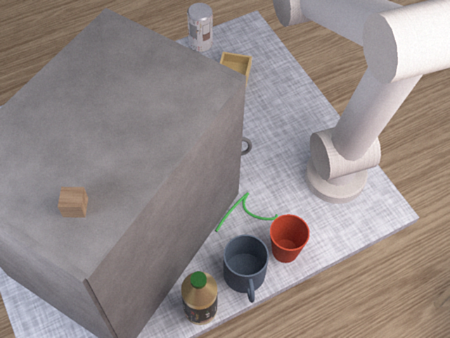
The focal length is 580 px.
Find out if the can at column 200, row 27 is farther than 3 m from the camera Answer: no
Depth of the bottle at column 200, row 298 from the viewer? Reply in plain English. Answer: The bottle at column 200, row 298 sits 1.07 m from the camera.
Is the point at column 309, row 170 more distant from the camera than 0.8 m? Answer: yes
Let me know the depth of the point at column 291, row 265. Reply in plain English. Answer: The photo places the point at column 291, row 265 at a depth of 1.26 m.
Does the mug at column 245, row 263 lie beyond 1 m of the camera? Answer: yes
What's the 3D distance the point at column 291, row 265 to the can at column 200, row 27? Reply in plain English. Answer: In the real scene, the point at column 291, row 265 and the can at column 200, row 27 are separated by 0.66 m, point to point.
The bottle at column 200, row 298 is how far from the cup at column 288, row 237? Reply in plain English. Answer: The real-world distance between the cup at column 288, row 237 and the bottle at column 200, row 298 is approximately 0.29 m.
